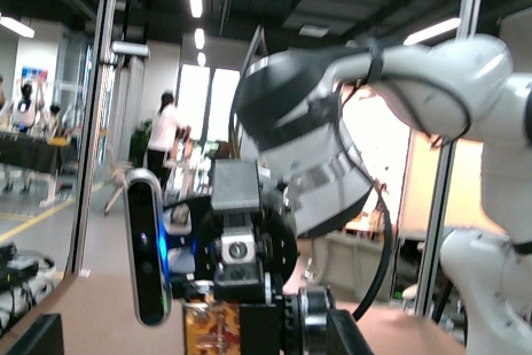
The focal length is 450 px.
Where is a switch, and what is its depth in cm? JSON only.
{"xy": [219, 339], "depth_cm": 23.1}
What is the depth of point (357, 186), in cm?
42.2
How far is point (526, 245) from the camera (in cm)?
73.3
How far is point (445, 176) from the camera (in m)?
1.48
